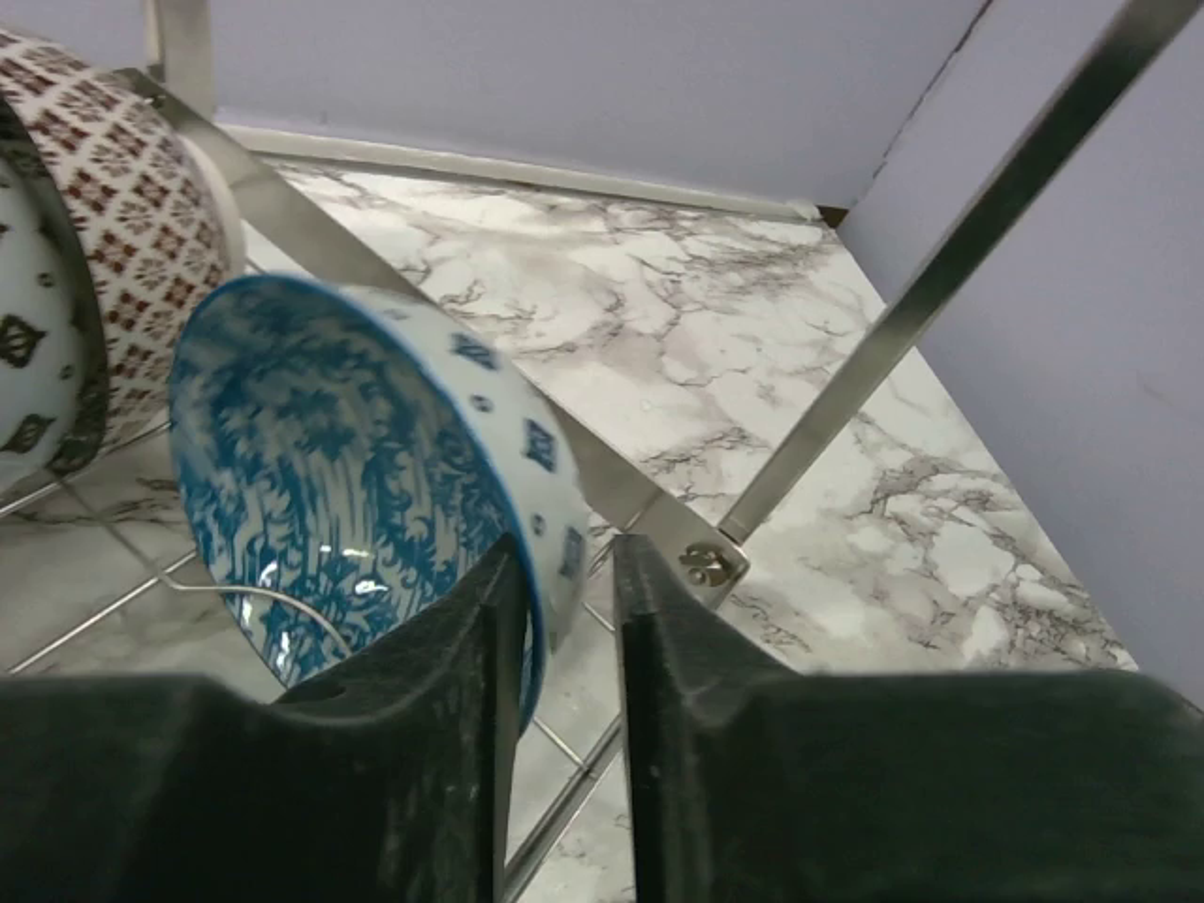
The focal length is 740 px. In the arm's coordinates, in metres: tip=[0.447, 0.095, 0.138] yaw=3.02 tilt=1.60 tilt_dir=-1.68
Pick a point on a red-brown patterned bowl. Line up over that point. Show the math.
Red-brown patterned bowl: at (142, 190)
Where the gripper would land: (571, 545)
Gap right in the image ≈ -0.105 m
Gap up in the image ≈ 0.073 m
Image right, in the arm's axes = (cos(yaw), sin(yaw)) = (cos(3.02), sin(3.02)) = (-0.993, 0.121)
Image up, in the arm's axes = (-sin(yaw), cos(yaw)) = (-0.121, -0.993)
Move = gap right · image right + gap up · image up = -0.105 · (-0.993, 0.121) + 0.073 · (-0.121, -0.993) = (0.095, -0.085) m
Goal = tip + move = (0.447, 0.095) + (0.095, -0.085) = (0.542, 0.010) m
Distance to move = √(0.095² + (-0.085)²) = 0.127 m
Lined up before the move (within 0.02 m)? 0.127 ≥ 0.02, so no
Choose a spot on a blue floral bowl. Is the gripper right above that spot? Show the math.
Blue floral bowl: at (339, 473)
Where the gripper would land: (571, 545)
Gap right in the image ≈ -0.051 m
Gap up in the image ≈ 0.039 m
Image right, in the arm's axes = (cos(yaw), sin(yaw)) = (cos(3.02), sin(3.02)) = (-0.993, 0.121)
Image up, in the arm's axes = (-sin(yaw), cos(yaw)) = (-0.121, -0.993)
Move = gap right · image right + gap up · image up = -0.051 · (-0.993, 0.121) + 0.039 · (-0.121, -0.993) = (0.046, -0.045) m
Goal = tip + move = (0.447, 0.095) + (0.046, -0.045) = (0.493, 0.050) m
Distance to move = √(0.046² + (-0.045)²) = 0.064 m
Lined up (within 0.02 m)? 0.064 ≥ 0.02, so no
